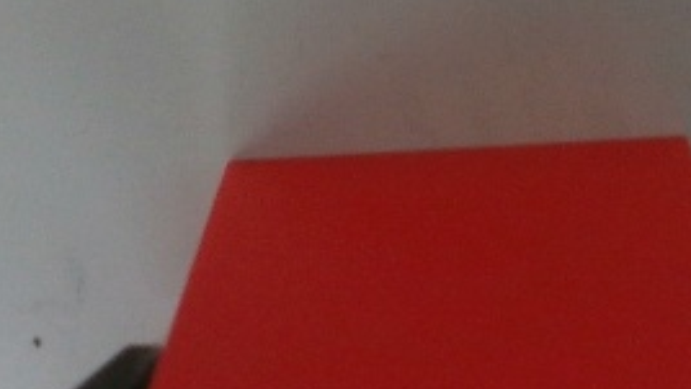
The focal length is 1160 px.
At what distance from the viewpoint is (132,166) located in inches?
4.96

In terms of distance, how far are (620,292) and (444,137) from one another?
0.030m

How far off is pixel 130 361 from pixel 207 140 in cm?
2.4

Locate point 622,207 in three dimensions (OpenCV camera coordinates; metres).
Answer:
(0.027, 0.001, 0.114)

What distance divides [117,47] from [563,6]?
0.046m

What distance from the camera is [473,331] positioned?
0.098 metres

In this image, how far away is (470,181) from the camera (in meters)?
0.120

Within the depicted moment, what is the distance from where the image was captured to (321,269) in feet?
0.352

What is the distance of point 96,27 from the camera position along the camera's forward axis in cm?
11.9

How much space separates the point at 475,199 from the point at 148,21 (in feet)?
0.123

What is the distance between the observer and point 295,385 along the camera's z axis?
93 mm

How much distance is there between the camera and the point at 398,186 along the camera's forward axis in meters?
0.120

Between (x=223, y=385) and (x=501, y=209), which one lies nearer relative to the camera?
(x=223, y=385)

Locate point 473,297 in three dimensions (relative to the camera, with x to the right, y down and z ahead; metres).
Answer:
(0.011, 0.009, 0.102)

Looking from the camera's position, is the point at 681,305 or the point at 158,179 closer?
the point at 681,305

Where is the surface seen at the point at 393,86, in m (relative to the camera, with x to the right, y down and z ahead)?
(0.005, -0.011, 0.121)

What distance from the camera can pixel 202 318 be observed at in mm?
102

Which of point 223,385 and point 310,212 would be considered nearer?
point 223,385

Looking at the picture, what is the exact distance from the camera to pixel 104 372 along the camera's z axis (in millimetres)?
114

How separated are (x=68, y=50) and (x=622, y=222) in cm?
5.8

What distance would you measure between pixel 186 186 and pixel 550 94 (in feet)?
0.132
